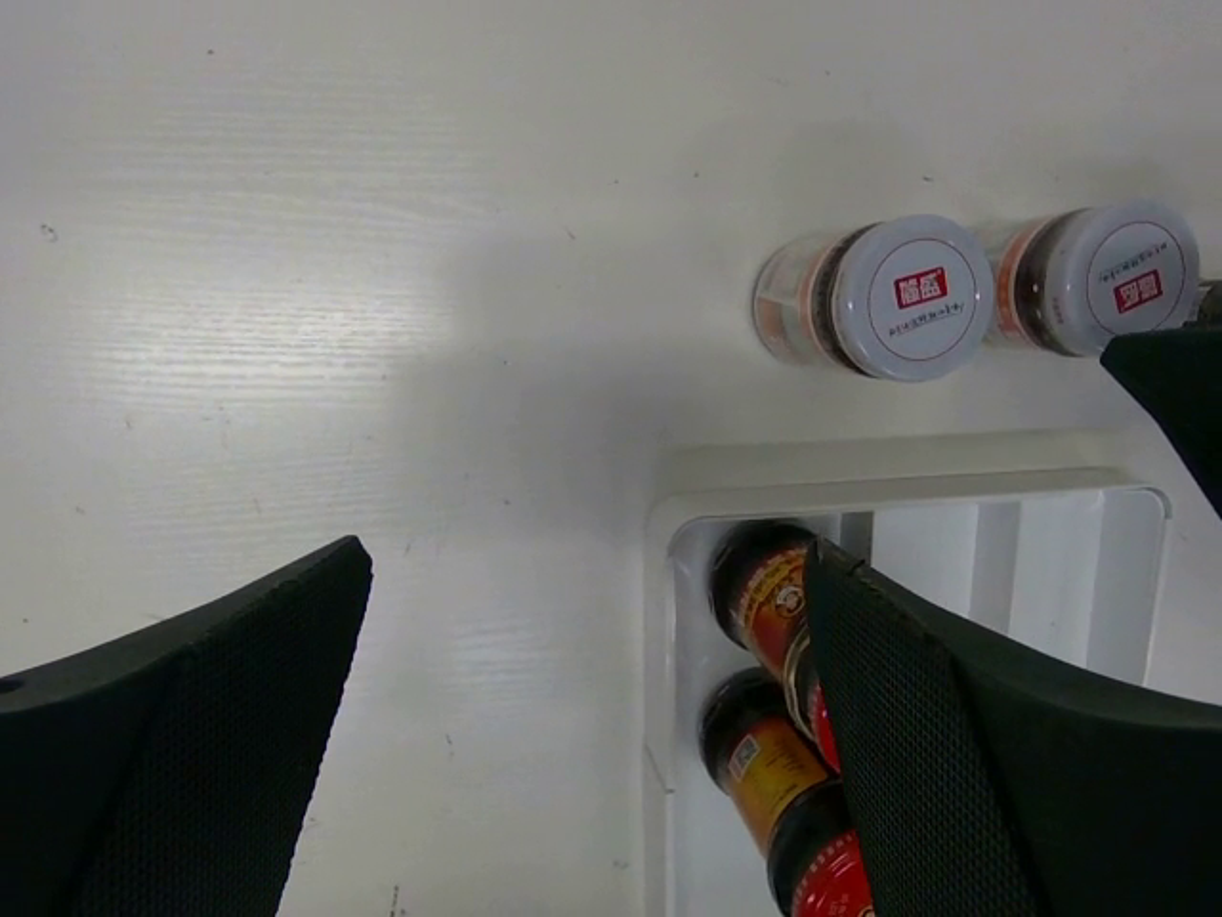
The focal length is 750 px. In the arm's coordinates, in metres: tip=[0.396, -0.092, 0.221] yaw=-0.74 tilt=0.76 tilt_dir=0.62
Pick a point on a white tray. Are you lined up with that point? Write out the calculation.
White tray: at (1016, 533)
Where the gripper would land if it went straight down: (510, 439)
Gap right in the image ~ 0.274 m
Gap up in the image ~ -0.054 m
Image right, in the arm's axes = (cos(yaw), sin(yaw)) = (cos(-0.74), sin(-0.74)) = (0.738, -0.674)
Image up, in the arm's axes = (-sin(yaw), cos(yaw)) = (0.674, 0.738)
Move = gap right * image right + gap up * image up = 0.274 * (0.738, -0.674) + (-0.054) * (0.674, 0.738) = (0.166, -0.225) m
Target = tip + move = (0.396, -0.092) + (0.166, -0.225) = (0.562, -0.317) m
Distance to move = sqrt(0.166**2 + (-0.225)**2) = 0.280 m
Lined up (within 0.02 m)? 0.280 >= 0.02, so no
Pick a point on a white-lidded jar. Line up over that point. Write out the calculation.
White-lidded jar: at (888, 300)
Where the gripper would land if it went straight down: (510, 439)
Gap right in the image ~ 0.131 m
Gap up in the image ~ 0.060 m
Image right, in the arm's axes = (cos(yaw), sin(yaw)) = (cos(-0.74), sin(-0.74)) = (0.738, -0.674)
Image up, in the arm's axes = (-sin(yaw), cos(yaw)) = (0.674, 0.738)
Move = gap right * image right + gap up * image up = 0.131 * (0.738, -0.674) + 0.060 * (0.674, 0.738) = (0.137, -0.044) m
Target = tip + move = (0.396, -0.092) + (0.137, -0.044) = (0.533, -0.136) m
Distance to move = sqrt(0.137**2 + (-0.044)**2) = 0.144 m
Lined up before moving (within 0.02 m)? 0.144 >= 0.02, so no
